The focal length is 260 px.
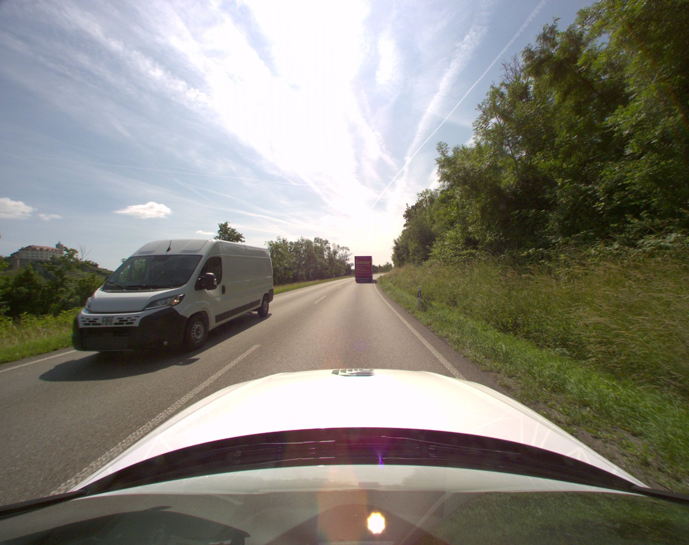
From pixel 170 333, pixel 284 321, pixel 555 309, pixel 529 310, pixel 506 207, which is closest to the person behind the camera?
pixel 555 309

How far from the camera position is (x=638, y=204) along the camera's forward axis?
659 centimetres

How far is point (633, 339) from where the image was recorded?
378cm

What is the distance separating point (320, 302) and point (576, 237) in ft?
34.3

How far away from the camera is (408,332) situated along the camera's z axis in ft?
21.2

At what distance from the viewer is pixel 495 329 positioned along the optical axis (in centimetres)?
680

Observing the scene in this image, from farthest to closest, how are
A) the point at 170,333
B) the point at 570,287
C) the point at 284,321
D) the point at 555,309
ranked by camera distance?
the point at 284,321 → the point at 570,287 → the point at 170,333 → the point at 555,309

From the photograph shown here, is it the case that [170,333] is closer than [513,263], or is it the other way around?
[170,333]

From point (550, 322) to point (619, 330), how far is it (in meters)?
1.18

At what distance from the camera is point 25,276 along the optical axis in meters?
17.7

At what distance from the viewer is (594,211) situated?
25.0 ft

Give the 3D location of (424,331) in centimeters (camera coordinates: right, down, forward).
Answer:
(193, 154, 665)

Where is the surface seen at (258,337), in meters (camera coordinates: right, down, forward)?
(-2.25, 1.60, 6.36)

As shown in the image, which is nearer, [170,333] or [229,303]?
[170,333]

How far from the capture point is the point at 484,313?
295 inches

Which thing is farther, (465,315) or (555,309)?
(465,315)

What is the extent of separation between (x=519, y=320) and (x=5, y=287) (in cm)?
2782

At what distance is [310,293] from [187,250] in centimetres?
1237

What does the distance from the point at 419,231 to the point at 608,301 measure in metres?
24.2

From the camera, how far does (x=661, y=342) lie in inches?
138

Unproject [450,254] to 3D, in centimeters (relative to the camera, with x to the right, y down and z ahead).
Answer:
(642, -101, 1639)

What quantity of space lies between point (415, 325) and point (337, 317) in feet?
9.18

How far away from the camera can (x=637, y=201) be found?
6.33 m
